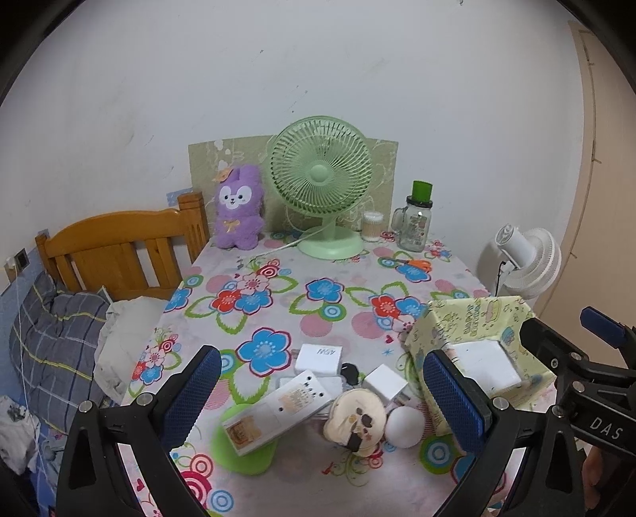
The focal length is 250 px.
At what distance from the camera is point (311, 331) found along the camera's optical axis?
15.02 inches

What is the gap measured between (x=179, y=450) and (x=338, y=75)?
2.668 ft

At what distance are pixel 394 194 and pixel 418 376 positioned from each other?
551 mm

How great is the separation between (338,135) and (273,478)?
0.523 metres

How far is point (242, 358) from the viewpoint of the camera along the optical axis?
33.1cm

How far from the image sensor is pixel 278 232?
0.701m

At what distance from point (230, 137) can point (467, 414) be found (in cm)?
70.5

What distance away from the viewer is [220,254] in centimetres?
58.7

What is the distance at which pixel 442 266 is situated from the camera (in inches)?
22.20

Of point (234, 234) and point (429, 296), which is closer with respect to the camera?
point (429, 296)

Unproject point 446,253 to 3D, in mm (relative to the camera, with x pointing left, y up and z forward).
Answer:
(-356, 69, 625)

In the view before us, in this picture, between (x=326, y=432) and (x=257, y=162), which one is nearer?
(x=326, y=432)

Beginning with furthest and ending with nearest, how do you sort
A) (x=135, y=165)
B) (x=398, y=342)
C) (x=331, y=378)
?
(x=135, y=165) → (x=398, y=342) → (x=331, y=378)

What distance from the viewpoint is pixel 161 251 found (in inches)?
26.00

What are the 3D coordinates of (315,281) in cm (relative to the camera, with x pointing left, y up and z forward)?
(1.1, -0.7, 49.8)

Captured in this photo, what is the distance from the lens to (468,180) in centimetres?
66.3

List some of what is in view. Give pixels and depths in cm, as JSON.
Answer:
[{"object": "green desk fan", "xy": [322, 179], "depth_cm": 43.3}, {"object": "green coaster", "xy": [250, 462], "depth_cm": 20.0}, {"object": "round cream-coloured case", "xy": [354, 418], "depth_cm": 23.0}, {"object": "white power strip", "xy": [278, 410], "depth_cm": 22.1}, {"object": "white ball", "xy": [404, 428], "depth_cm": 22.8}, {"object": "purple plush rabbit", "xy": [239, 207], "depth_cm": 56.4}]

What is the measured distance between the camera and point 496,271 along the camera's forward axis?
0.885 meters
